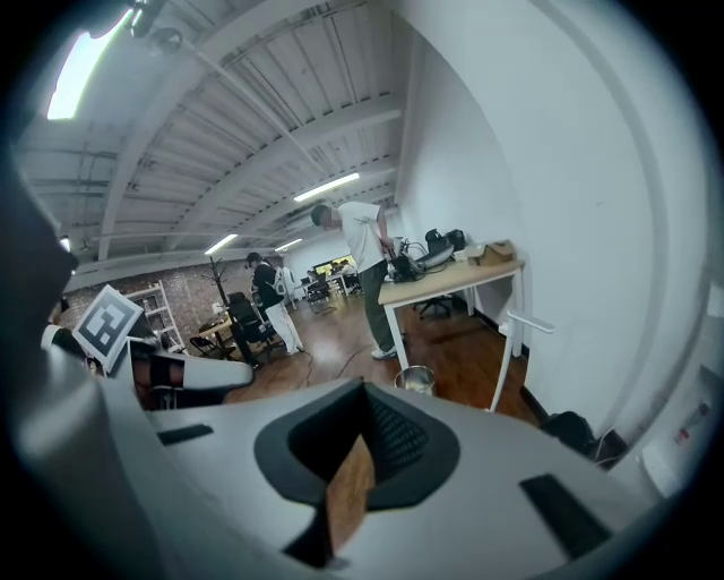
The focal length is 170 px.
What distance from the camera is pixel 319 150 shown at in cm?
242.5

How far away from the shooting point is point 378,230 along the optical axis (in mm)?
1508

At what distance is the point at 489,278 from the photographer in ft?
3.069

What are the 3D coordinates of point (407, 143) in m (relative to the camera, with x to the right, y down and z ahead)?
(0.756, -2.281, 2.199)

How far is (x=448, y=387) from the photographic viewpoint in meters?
1.061

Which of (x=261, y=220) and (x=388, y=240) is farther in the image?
(x=261, y=220)

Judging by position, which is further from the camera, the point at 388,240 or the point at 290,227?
the point at 290,227

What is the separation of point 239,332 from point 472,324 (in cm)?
317.4

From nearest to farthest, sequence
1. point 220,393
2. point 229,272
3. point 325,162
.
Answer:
point 220,393
point 325,162
point 229,272

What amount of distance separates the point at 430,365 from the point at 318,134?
2932 millimetres

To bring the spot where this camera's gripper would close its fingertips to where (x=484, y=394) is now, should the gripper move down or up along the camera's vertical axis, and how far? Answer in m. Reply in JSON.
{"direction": "down", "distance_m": 0.659}

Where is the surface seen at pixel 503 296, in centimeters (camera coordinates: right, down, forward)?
(120.9, 8.1, 119.0)

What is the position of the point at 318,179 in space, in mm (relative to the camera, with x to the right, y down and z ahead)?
(-962, -2462, 3498)

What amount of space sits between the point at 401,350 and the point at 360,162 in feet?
12.541

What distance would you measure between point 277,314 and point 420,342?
198.9 centimetres

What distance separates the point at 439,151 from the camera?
1.460 m

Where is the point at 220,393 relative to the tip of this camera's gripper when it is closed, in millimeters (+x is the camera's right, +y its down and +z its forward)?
(-147, 65, 31)

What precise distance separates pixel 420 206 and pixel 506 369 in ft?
10.774

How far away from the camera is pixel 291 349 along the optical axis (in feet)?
7.967

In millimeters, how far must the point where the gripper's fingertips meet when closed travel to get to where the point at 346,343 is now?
2320

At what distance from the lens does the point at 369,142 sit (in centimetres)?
259.2

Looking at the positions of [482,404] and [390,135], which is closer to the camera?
[482,404]

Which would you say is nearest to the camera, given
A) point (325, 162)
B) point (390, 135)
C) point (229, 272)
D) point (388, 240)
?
point (388, 240)

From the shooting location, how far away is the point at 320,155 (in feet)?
8.536

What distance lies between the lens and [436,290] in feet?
3.292

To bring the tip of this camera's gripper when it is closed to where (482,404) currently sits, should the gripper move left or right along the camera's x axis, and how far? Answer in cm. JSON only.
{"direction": "right", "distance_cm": 77.3}

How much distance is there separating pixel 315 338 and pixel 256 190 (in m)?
3.187
